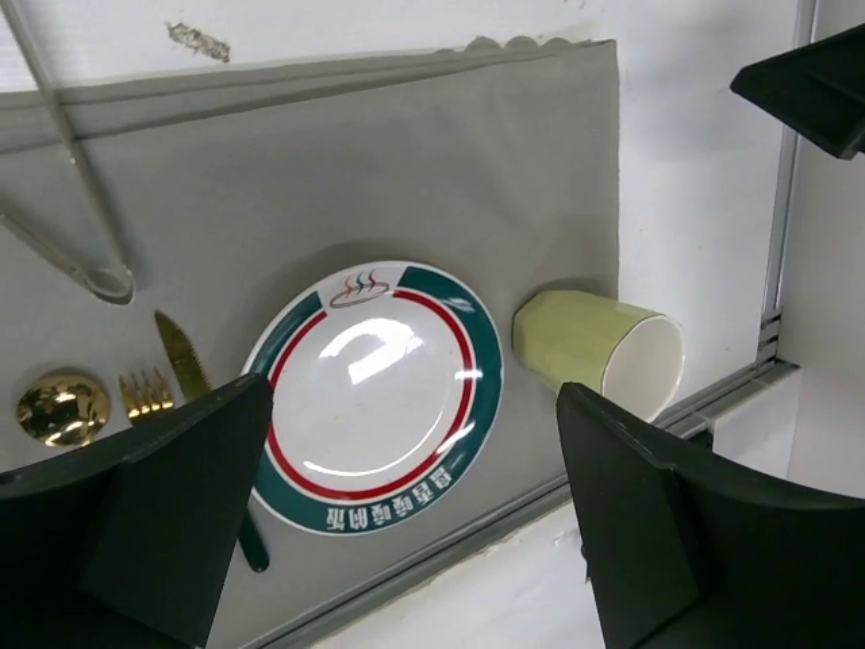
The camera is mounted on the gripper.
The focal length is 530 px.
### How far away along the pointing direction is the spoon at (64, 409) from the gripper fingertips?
roughly 0.061m

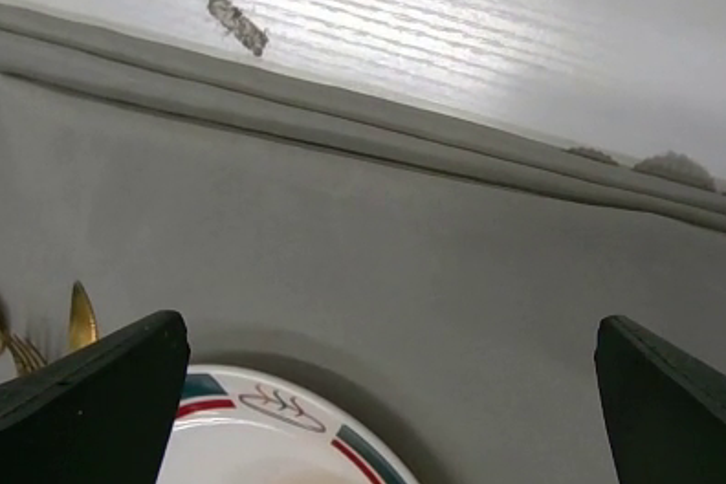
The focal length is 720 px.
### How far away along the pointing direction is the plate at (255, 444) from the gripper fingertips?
roughly 0.057m

